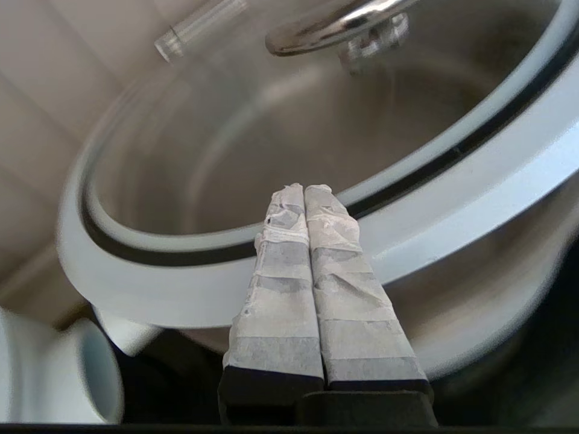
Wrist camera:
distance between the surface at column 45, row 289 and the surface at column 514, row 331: 18.4 inches
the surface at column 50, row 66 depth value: 14.1 inches
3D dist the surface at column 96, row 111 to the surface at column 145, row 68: 2.7 inches
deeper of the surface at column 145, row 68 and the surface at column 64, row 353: the surface at column 145, row 68
